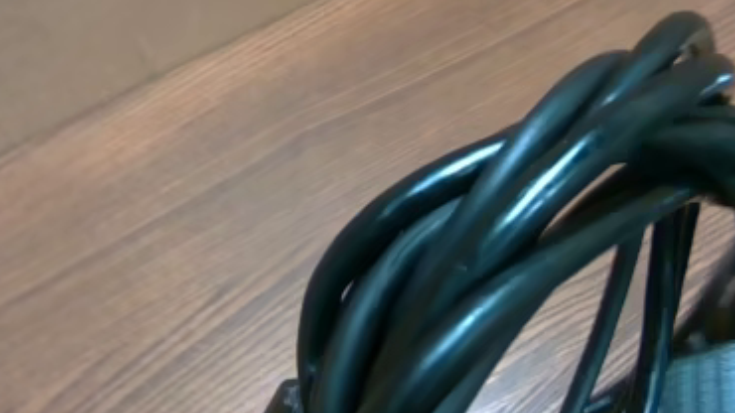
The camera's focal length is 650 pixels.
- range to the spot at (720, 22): 60.6cm
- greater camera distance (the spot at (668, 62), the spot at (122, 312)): The spot at (122, 312)
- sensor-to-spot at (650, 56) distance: 8.7cm
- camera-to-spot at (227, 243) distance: 53.2cm
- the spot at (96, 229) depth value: 55.3cm
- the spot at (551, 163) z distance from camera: 8.0cm
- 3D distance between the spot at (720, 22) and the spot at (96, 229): 60.1cm
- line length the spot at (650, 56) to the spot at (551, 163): 2.3cm
